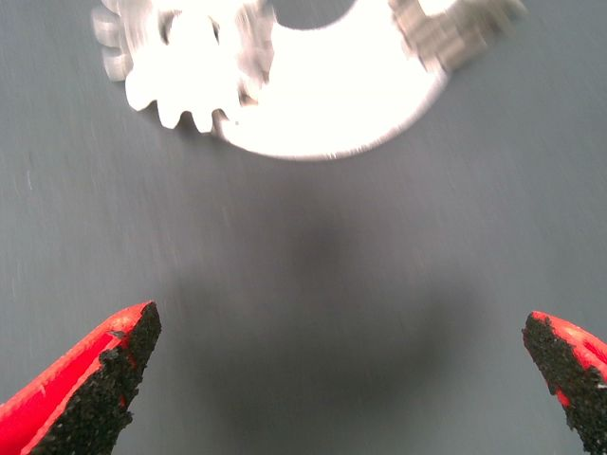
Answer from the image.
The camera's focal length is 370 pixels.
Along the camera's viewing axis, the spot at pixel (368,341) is 6.5 in out.
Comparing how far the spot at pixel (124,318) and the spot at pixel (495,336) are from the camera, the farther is the spot at pixel (495,336).
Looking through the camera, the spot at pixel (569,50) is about 6.5 in away.
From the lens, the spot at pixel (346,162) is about 6.0 in away.
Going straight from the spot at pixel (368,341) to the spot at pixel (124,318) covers 4.3 in.
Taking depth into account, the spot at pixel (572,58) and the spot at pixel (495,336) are 5.2 in apart.
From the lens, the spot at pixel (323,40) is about 5.6 in away.
